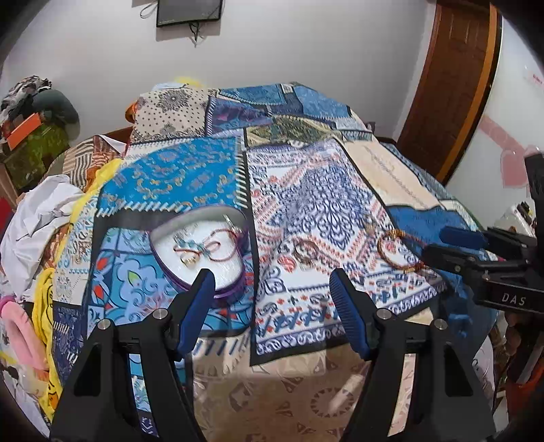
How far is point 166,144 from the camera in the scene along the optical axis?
0.47 meters

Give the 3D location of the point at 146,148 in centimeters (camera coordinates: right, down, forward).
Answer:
(-33.4, -18.6, 45.8)

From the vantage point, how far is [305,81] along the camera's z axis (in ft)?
4.35

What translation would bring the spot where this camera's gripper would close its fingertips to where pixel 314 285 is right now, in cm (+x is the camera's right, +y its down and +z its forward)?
(3.3, 1.7, 2.6)

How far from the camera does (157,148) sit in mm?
462

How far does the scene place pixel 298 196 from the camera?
25.7cm

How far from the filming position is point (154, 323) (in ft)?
0.21

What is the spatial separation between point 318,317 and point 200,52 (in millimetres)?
1498

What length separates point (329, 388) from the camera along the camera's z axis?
0.333 ft

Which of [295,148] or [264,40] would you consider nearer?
[295,148]

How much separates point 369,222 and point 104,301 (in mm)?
301

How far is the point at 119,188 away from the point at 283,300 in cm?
26.4

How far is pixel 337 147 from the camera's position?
325 mm

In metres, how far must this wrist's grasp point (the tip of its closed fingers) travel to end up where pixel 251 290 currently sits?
0.06

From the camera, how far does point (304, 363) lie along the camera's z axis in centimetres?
11.1

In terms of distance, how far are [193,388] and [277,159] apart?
32.4 centimetres

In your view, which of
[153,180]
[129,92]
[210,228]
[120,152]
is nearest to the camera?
[210,228]

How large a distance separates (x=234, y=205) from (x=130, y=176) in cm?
16.6

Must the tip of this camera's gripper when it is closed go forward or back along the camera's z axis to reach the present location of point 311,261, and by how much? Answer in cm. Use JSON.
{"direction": "forward", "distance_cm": 4.5}

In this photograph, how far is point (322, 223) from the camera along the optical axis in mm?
202

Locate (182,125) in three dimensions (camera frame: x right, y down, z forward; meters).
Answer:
(-0.241, -0.250, 0.483)

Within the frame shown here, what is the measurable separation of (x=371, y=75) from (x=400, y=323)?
1.99 meters

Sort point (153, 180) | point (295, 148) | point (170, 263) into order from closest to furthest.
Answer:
1. point (170, 263)
2. point (153, 180)
3. point (295, 148)

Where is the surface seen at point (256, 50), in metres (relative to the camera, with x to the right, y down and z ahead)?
(-0.110, -1.131, 1.060)

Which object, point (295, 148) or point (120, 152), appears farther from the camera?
point (120, 152)

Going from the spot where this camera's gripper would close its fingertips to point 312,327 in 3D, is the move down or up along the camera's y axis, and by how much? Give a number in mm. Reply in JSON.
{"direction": "down", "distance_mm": 38}

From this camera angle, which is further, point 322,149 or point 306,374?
point 322,149
